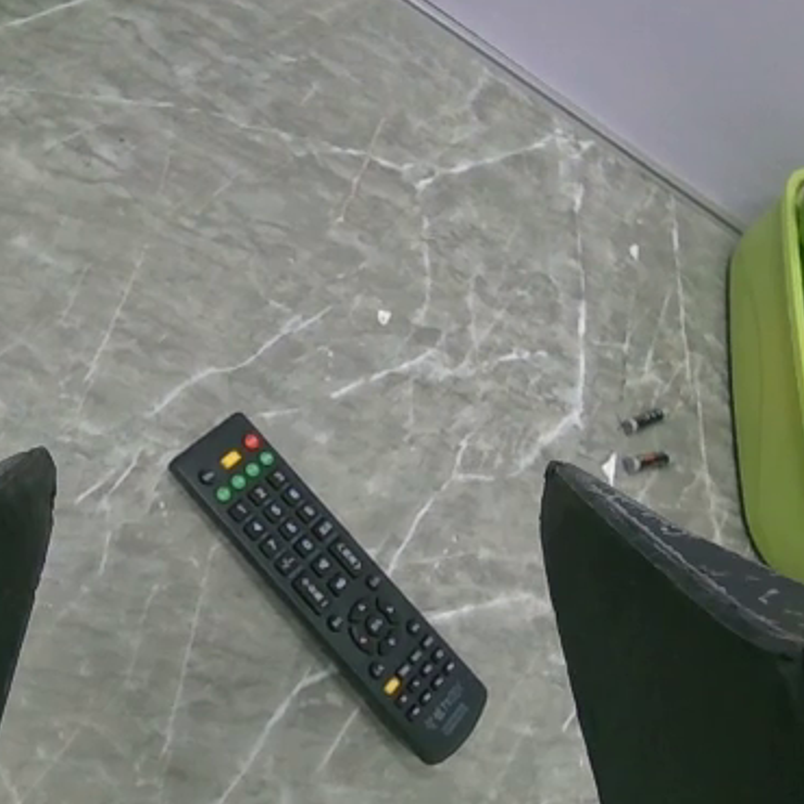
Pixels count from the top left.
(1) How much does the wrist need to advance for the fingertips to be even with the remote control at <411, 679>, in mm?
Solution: ~60 millimeters.
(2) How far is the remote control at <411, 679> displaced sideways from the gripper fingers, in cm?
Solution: 4.3 centimeters to the right.
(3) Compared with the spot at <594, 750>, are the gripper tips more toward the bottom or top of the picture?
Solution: Top.
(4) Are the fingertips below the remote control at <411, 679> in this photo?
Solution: No.
